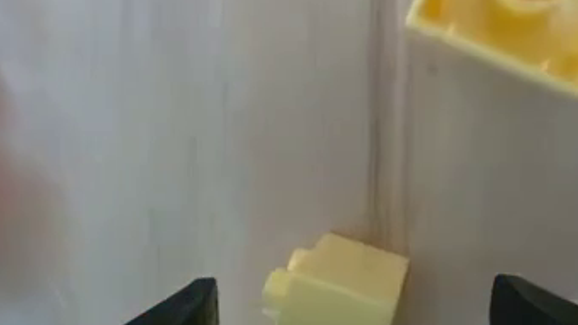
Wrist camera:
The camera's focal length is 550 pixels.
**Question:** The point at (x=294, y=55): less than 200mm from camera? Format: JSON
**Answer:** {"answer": true}

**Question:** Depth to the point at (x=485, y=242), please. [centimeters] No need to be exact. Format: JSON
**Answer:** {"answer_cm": 12}

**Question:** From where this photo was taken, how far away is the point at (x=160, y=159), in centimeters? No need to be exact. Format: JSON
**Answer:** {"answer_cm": 13}

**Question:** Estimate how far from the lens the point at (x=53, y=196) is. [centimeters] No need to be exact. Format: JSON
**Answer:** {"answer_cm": 14}

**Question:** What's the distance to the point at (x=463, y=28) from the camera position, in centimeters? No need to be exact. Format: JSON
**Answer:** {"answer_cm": 9}

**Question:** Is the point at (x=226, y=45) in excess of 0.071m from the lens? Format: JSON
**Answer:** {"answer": true}

